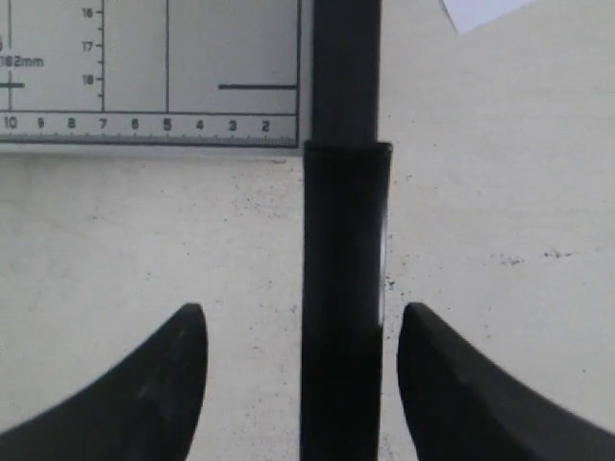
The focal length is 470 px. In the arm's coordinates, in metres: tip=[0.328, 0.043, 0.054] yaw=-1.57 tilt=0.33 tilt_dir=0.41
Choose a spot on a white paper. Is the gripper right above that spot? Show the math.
White paper: at (468, 14)
Where the gripper would land: (303, 336)
Offset right in the picture ≈ 0.049 m
Offset up in the picture ≈ 0.101 m
Picture right, in the arm's axes = (cos(yaw), sin(yaw)) = (cos(-1.57), sin(-1.57)) = (0.001, -1.000)
Picture up, in the arm's axes = (-sin(yaw), cos(yaw)) = (1.000, 0.001)
Move = offset right × picture right + offset up × picture up = 0.049 × (0.001, -1.000) + 0.101 × (1.000, 0.001) = (0.101, -0.049) m
Target = tip + move = (0.328, 0.043) + (0.101, -0.049) = (0.429, -0.006) m
Length of the move = √(0.101² + (-0.049)²) = 0.112 m
Lined up (within 0.02 m)? 0.112 ≥ 0.02, so no
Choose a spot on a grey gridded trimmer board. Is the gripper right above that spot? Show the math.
Grey gridded trimmer board: at (129, 77)
Where the gripper would land: (303, 336)
Offset right in the picture ≈ -0.059 m
Offset up in the picture ≈ 0.070 m
Picture right, in the arm's axes = (cos(yaw), sin(yaw)) = (cos(-1.57), sin(-1.57)) = (0.001, -1.000)
Picture up, in the arm's axes = (-sin(yaw), cos(yaw)) = (1.000, 0.001)
Move = offset right × picture right + offset up × picture up = -0.059 × (0.001, -1.000) + 0.070 × (1.000, 0.001) = (0.070, 0.059) m
Target = tip + move = (0.328, 0.043) + (0.070, 0.059) = (0.398, 0.102) m
Length of the move = √(0.070² + 0.059²) = 0.092 m
Lined up (within 0.02 m)? 0.092 ≥ 0.02, so no
